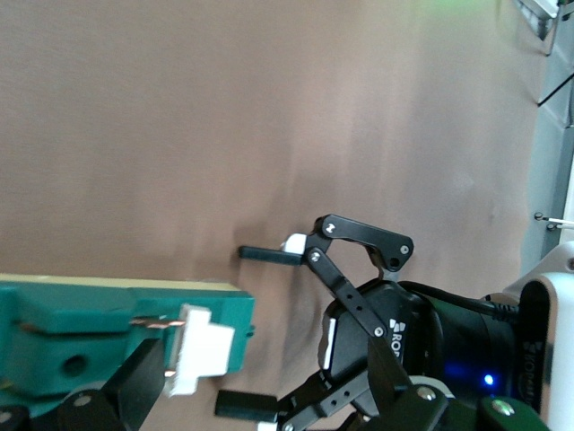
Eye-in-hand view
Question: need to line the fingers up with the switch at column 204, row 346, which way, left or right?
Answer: left

